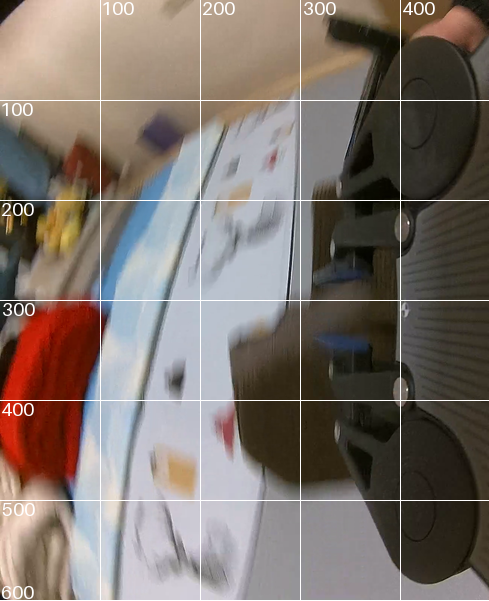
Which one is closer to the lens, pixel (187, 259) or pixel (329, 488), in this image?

pixel (329, 488)

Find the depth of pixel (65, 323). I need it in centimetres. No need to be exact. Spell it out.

sixty-six centimetres

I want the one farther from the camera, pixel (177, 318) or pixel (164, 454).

pixel (177, 318)

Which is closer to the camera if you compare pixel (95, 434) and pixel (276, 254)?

pixel (276, 254)

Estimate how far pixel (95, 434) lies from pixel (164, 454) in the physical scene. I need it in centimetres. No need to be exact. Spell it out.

thirty-one centimetres

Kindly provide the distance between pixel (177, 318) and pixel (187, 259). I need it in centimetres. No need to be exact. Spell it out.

seventeen centimetres

